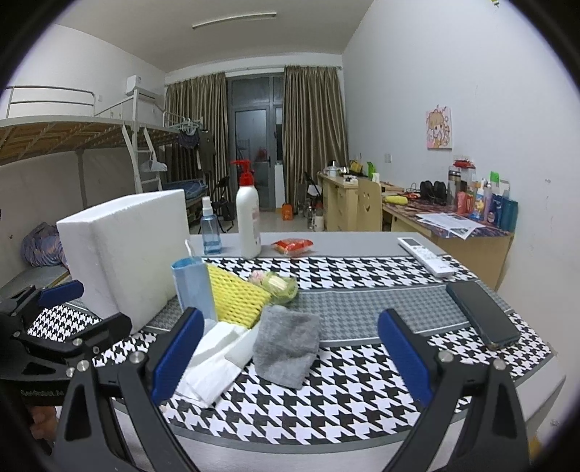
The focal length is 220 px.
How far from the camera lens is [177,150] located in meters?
3.443

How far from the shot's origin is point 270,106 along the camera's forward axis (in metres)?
3.390

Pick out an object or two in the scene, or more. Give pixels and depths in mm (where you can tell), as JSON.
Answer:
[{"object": "clear blue spray bottle", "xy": [210, 229]}, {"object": "fluffy grey cloth", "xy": [286, 345], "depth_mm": 195}, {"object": "black-and-white checked table mat", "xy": [290, 392], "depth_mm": 174}, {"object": "dark phone", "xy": [482, 314]}, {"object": "white remote", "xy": [424, 256], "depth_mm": 398}, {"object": "red snack packet", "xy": [292, 246], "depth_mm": 453}]

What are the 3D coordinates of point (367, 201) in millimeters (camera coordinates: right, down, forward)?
(444, -268, 1224)

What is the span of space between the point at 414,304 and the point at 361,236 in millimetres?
301

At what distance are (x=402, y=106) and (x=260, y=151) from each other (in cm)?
270.7

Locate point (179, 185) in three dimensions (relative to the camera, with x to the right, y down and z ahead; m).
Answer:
(-1.859, -1.035, 3.283)

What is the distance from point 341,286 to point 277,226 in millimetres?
2882

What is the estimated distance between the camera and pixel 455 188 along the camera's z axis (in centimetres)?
90.1

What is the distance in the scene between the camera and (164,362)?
0.214 feet

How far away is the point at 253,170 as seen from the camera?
3.814m

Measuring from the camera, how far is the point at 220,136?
133.77 inches

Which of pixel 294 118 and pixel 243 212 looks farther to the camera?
pixel 294 118

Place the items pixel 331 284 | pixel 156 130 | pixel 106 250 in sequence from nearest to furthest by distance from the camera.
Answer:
pixel 106 250, pixel 331 284, pixel 156 130

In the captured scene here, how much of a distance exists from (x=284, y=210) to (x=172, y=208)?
3.194 metres

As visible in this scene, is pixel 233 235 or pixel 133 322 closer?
pixel 133 322

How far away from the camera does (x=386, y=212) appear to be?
3.462ft

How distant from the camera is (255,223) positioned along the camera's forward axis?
1.425ft
